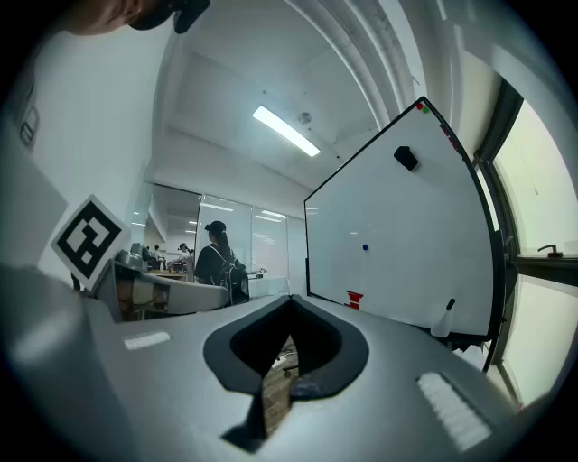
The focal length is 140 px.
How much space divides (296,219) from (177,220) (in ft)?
9.468

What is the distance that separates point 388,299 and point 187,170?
322.1 centimetres

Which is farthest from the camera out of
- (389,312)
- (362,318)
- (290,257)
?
(290,257)

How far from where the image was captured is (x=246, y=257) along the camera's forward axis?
2.751 m

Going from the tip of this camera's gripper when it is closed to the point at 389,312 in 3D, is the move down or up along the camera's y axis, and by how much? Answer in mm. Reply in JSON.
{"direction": "down", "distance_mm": 319}

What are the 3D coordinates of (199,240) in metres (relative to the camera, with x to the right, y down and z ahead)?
(-1.662, 0.215, 2.223)

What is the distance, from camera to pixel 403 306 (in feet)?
1.369

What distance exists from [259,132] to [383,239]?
2.693 m

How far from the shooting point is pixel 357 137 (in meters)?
2.109

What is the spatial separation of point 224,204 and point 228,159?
39.96 inches

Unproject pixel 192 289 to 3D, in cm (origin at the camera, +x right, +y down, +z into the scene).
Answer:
(-9.5, 6.0, 11.1)

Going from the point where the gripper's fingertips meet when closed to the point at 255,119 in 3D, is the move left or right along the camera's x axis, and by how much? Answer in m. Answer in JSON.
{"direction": "left", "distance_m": 0.593}

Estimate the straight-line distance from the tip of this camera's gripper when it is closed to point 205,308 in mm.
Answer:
85

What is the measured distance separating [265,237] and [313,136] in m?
2.376

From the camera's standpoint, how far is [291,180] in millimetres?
3875

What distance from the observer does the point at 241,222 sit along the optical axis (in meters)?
2.839

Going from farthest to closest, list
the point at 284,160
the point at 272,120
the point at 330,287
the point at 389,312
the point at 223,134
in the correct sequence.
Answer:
the point at 284,160 → the point at 223,134 → the point at 272,120 → the point at 330,287 → the point at 389,312

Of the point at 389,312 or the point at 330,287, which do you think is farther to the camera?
the point at 330,287

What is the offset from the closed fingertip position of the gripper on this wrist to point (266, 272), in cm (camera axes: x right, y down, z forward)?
(-51.7, 92.6, 286.7)

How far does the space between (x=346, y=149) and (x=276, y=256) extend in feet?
9.358

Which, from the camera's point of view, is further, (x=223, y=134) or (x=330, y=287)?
(x=223, y=134)

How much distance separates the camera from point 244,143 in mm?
2452

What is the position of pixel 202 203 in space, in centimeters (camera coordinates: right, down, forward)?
(-168.4, -48.8, 235.0)

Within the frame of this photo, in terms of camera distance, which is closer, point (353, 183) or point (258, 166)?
point (353, 183)

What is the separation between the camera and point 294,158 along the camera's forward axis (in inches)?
118.19

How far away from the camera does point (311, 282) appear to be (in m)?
1.158

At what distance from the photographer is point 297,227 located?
3.860 meters
